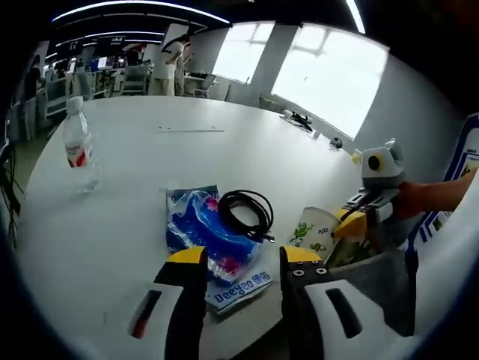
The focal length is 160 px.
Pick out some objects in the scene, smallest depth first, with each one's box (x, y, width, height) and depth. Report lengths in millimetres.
- blue plastic package: [166, 186, 95, 100], 217 mm
- black coiled cable: [218, 190, 56, 52], 308 mm
- office chair: [120, 65, 27, 30], 1932 mm
- office chair: [193, 75, 23, 24], 2697 mm
- office chair: [208, 81, 23, 20], 3185 mm

